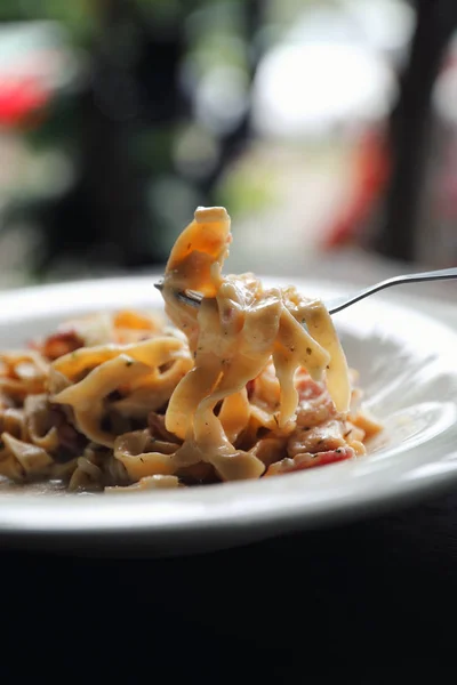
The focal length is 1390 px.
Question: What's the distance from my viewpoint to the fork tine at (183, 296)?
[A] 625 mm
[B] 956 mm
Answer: [A]

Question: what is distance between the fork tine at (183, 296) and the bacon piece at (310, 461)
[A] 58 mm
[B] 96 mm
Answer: [B]

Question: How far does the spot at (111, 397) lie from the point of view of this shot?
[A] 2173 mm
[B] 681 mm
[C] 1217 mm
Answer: [B]

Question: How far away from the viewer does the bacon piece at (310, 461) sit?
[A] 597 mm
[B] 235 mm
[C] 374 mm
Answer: [A]

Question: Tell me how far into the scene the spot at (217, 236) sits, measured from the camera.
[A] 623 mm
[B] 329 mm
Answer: [A]

